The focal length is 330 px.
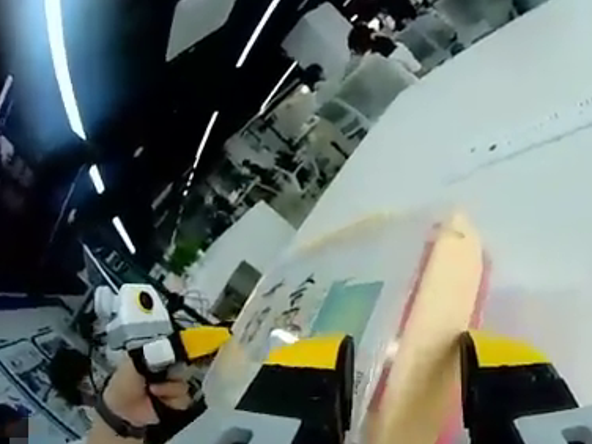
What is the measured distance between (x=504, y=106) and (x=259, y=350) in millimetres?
409

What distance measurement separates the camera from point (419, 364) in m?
0.108

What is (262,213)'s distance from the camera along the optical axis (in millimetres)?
2164

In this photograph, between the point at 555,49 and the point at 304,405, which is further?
the point at 555,49

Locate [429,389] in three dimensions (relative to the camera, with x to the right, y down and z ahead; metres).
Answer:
(0.044, 0.063, 0.105)

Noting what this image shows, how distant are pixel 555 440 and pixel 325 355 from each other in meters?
0.069

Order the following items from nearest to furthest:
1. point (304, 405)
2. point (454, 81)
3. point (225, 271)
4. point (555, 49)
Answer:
1. point (304, 405)
2. point (555, 49)
3. point (454, 81)
4. point (225, 271)

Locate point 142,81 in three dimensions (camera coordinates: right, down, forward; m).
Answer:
(-1.909, -1.502, 3.360)

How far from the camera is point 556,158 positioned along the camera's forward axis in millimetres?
218

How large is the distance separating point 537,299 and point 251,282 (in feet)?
6.518

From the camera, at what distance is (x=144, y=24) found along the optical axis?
2.584 metres

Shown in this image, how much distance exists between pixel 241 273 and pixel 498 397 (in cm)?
204.6

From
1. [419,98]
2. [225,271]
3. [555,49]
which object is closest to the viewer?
[555,49]

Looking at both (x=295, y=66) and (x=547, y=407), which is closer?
(x=547, y=407)

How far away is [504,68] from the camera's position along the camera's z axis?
439 mm

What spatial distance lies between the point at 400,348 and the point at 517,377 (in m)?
0.047

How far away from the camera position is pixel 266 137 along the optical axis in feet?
15.674

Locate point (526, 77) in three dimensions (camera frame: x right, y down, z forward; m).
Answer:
(0.313, -0.205, 0.352)

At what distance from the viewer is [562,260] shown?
16.0cm

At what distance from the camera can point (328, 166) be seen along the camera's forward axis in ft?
12.297

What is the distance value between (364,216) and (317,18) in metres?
4.636

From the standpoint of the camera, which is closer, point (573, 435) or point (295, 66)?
point (573, 435)

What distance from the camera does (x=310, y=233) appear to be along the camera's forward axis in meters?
0.686
